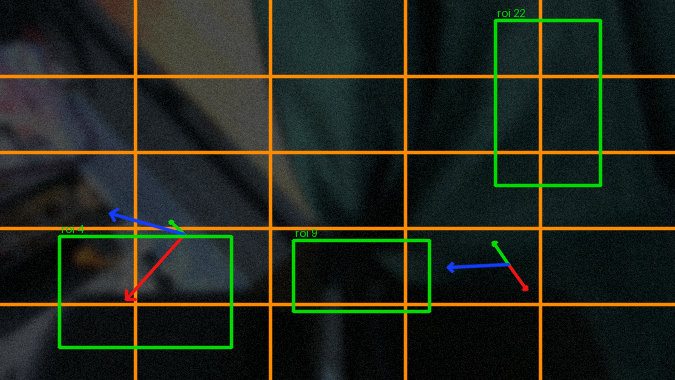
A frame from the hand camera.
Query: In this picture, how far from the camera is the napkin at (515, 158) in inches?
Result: 3.4
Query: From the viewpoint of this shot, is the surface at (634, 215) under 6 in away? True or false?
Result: true
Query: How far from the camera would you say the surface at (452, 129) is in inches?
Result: 3.7
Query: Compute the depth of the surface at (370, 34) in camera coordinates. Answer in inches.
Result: 3.2
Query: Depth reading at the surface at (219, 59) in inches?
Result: 5.9
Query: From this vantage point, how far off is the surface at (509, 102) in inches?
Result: 3.1
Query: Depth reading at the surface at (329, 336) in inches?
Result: 9.2
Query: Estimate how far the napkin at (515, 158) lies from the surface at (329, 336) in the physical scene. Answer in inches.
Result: 7.5
